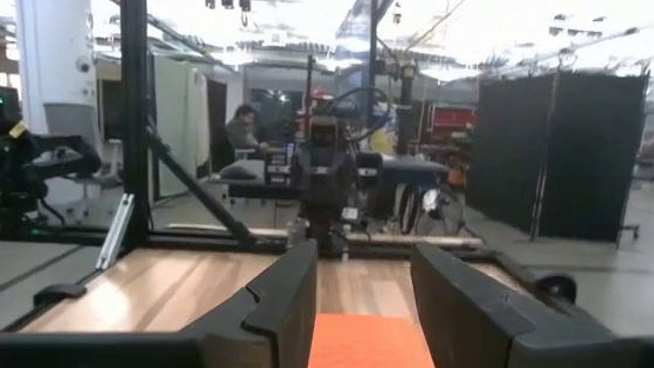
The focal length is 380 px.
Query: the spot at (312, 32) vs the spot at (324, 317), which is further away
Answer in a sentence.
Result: Comparing the spot at (312, 32) with the spot at (324, 317), the object at greater depth is the spot at (312, 32).
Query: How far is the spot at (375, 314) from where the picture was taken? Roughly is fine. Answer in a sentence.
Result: The picture puts the spot at (375, 314) at a depth of 22 in.
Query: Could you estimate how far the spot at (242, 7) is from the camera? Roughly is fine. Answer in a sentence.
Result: The estimated depth of the spot at (242, 7) from the camera is 182 in.
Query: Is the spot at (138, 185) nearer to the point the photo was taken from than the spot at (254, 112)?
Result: Yes.
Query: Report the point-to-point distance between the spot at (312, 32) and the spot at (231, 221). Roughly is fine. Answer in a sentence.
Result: Going straight from the spot at (312, 32) to the spot at (231, 221) covers 170 in.
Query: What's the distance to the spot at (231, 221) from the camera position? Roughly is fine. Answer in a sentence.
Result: The spot at (231, 221) appears at a camera distance of 31 in.
